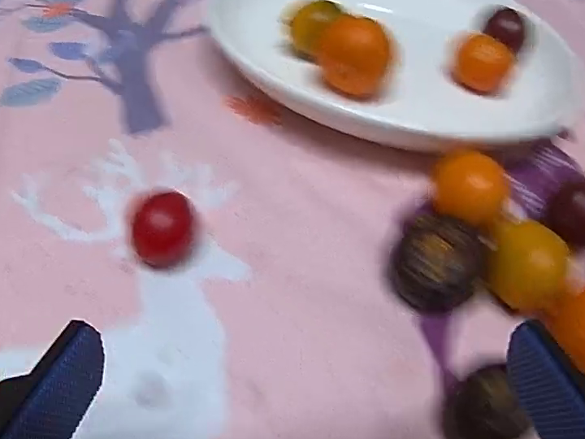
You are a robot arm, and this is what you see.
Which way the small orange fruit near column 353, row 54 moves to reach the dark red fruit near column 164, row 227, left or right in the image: left.
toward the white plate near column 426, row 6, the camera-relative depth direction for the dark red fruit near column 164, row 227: farther
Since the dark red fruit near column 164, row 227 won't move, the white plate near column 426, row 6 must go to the left in the image to meet it.
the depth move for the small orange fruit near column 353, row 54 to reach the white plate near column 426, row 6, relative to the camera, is farther
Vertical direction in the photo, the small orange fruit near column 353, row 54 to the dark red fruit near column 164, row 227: down.
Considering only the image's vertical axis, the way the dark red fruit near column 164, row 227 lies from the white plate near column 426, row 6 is down.
